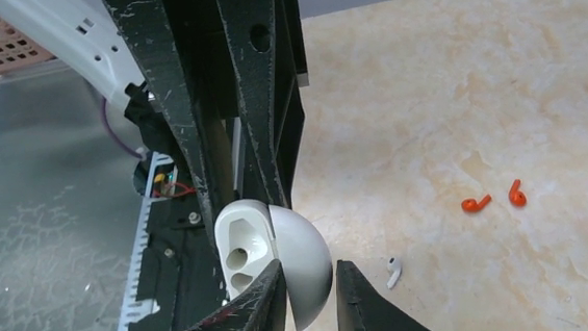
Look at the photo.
> In the approach direction, what's the distance between the fingertips and the orange-red earbud at (468, 205)?
20.2 cm
> how far forward along the gripper's pointing direction is the white earbud at (392, 264) relative to the finger tips
14.6 cm
> Does aligning the hand with the orange-red earbud at (468, 205) involve moving right?
yes
